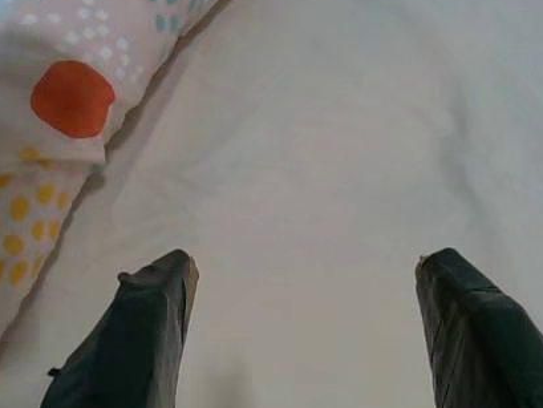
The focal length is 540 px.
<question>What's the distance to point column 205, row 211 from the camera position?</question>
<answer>406mm or so.</answer>
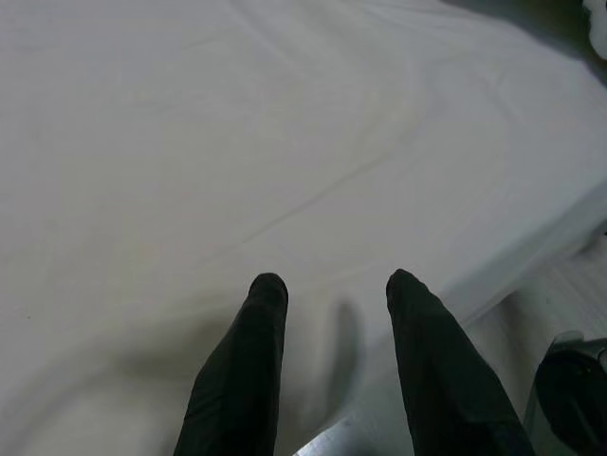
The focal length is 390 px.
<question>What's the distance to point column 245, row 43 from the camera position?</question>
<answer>222mm or so.</answer>
